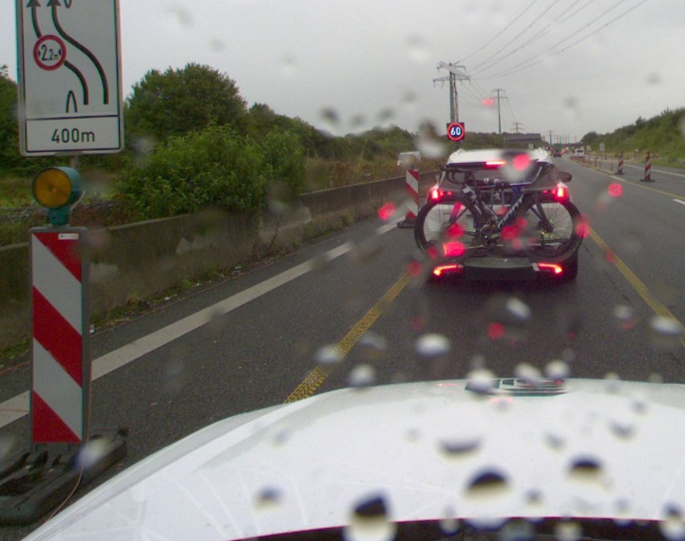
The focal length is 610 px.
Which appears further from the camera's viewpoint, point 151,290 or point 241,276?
point 241,276

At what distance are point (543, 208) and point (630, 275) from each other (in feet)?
4.87

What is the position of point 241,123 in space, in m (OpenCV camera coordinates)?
(-11.01, -16.68, 73.08)

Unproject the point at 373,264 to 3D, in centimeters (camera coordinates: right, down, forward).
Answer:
(48, -8, 859)

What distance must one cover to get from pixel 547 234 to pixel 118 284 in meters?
4.12

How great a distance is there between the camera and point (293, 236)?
10.7 meters

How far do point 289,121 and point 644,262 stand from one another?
77.8 m

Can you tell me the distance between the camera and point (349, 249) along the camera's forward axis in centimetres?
1003

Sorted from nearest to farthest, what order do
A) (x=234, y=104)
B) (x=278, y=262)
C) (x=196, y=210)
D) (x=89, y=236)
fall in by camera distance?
(x=89, y=236) → (x=196, y=210) → (x=278, y=262) → (x=234, y=104)

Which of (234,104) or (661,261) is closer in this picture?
(661,261)

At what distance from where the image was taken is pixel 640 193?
1888 centimetres

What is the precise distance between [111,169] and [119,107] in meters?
58.1

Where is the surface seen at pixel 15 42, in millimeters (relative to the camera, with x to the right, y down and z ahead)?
(-3623, -2635, 7840)

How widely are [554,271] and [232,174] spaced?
5178 mm

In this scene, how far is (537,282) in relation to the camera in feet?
18.7

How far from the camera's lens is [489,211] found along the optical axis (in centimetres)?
599

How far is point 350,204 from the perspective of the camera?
13.6 meters

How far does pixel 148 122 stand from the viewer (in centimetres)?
790

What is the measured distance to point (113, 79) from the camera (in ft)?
25.2

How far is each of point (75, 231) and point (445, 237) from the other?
12.9ft

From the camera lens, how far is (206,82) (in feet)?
226

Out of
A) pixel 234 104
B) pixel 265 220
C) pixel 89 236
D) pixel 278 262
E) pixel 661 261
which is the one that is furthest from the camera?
pixel 234 104

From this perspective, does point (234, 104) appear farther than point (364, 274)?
Yes
